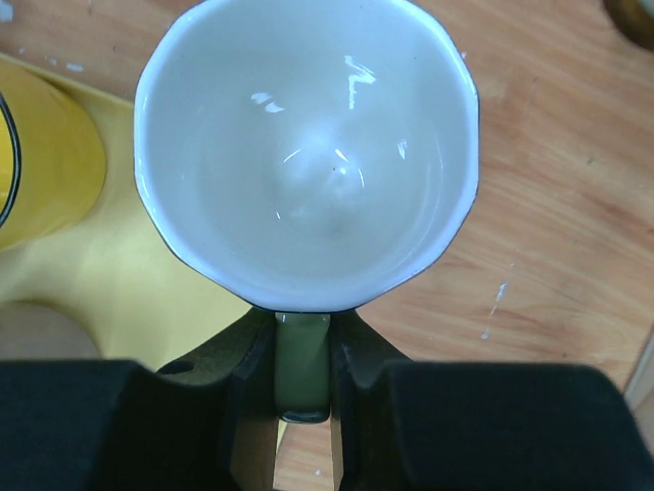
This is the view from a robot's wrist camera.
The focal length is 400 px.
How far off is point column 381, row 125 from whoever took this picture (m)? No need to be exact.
about 0.12 m

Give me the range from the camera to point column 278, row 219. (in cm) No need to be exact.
about 12 cm

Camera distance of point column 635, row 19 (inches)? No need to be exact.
about 9 in

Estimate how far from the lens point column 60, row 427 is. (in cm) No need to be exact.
about 3 cm

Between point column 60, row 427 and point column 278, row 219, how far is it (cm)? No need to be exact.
about 9 cm

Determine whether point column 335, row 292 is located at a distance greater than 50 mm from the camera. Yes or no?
yes

